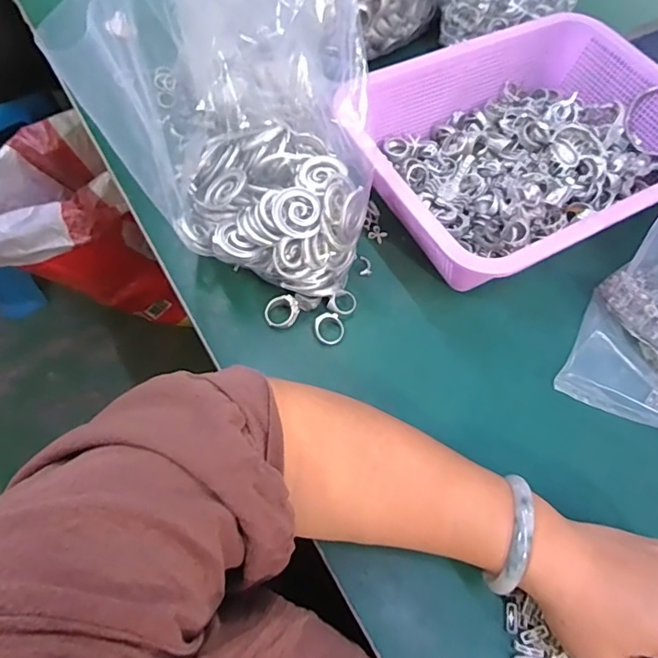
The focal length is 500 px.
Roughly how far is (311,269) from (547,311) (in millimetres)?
202

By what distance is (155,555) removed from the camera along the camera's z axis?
0.195 meters

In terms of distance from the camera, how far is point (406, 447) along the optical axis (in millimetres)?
301

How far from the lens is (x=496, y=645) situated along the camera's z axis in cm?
31.1

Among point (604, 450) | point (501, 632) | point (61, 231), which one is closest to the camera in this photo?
point (501, 632)

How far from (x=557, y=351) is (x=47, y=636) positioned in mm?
378

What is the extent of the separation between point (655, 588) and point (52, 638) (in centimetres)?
28.2

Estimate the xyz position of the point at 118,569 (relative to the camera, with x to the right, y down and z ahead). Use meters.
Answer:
(-0.075, 0.086, 0.178)

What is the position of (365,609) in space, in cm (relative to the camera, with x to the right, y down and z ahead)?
(2.3, 17.9, 31.9)

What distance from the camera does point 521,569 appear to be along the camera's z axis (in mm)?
276

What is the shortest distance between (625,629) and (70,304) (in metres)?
1.202

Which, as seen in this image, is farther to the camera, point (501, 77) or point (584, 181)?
point (501, 77)

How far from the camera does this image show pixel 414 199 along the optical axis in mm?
376

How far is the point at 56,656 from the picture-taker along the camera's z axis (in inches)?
5.71

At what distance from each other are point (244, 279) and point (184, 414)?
7.56 inches

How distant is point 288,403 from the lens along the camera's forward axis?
29.6 cm

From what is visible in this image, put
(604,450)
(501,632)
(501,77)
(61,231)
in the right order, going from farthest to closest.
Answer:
(61,231) → (501,77) → (604,450) → (501,632)

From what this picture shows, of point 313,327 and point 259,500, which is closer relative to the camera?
point 259,500

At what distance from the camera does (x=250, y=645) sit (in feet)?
0.696

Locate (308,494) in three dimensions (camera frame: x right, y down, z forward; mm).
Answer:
(-12, 94, 285)

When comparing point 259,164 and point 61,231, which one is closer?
point 259,164

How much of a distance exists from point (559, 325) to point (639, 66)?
10.60 inches

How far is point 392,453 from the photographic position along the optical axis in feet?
0.969
